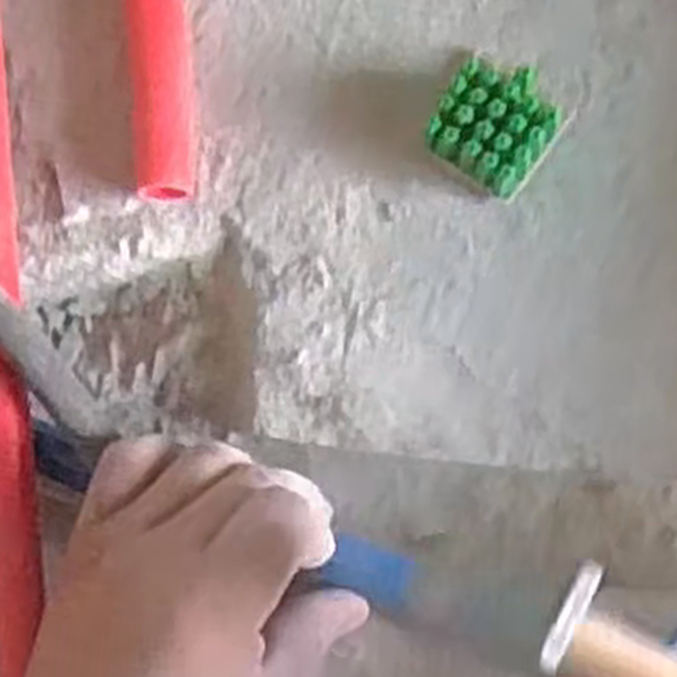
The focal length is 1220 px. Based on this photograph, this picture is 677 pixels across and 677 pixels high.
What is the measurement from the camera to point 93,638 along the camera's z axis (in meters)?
0.372

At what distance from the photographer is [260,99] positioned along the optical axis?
0.456 metres

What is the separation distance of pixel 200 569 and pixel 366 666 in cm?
11.3

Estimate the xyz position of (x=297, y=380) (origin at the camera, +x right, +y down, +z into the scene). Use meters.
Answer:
(-0.015, 0.016, 0.448)

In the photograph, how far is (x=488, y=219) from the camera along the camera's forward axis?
44.8cm

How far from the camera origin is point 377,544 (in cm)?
46.7

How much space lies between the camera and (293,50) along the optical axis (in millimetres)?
457

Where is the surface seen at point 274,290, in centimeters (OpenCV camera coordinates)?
(-2.4, -1.8, 45.1)

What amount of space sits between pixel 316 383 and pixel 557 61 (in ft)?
0.468

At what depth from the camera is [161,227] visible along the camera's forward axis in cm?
45.6

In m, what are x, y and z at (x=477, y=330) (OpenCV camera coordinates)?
(0.050, -0.002, 0.448)

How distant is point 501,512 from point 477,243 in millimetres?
103

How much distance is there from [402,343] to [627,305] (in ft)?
0.268

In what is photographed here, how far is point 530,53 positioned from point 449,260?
0.078 metres

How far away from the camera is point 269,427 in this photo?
45.3cm

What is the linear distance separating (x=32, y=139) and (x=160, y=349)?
0.092 metres

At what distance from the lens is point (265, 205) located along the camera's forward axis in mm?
453

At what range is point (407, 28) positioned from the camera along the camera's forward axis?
0.455 meters
